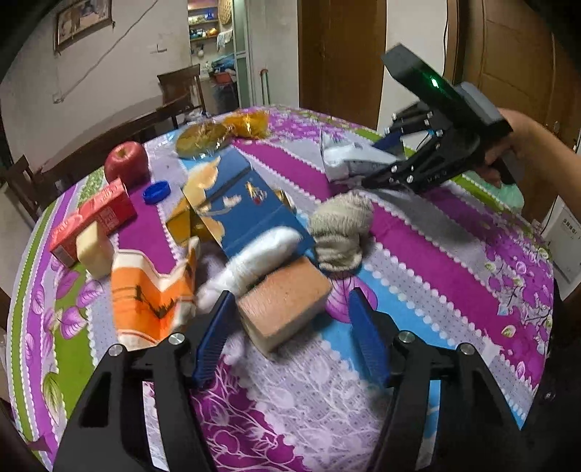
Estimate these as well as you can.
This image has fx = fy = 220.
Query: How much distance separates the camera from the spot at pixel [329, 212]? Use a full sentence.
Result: Measured from the camera, the spot at pixel [329, 212] is 0.159 m away.
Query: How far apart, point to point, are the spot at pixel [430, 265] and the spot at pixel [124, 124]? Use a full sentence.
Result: Measured point to point, the spot at pixel [430, 265] and the spot at pixel [124, 124] are 1.221 m apart.
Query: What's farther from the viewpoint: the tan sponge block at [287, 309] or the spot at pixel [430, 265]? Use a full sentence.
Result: For the tan sponge block at [287, 309] versus the spot at pixel [430, 265], the deeper object is the spot at pixel [430, 265].
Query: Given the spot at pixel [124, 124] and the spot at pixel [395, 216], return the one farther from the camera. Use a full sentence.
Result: Between the spot at pixel [124, 124] and the spot at pixel [395, 216], the object deeper in the scene is the spot at pixel [124, 124].
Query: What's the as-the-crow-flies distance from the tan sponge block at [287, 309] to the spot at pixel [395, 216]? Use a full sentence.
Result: Going straight from the tan sponge block at [287, 309] to the spot at pixel [395, 216] covers 0.156 m.
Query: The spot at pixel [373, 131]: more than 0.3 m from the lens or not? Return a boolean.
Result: true
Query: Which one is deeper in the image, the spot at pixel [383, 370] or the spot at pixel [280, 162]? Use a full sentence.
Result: Between the spot at pixel [280, 162] and the spot at pixel [383, 370], the greater distance from the camera belongs to the spot at pixel [280, 162].
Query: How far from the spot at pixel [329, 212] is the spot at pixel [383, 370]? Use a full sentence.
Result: The actual distance between the spot at pixel [383, 370] and the spot at pixel [329, 212] is close to 0.116 m.
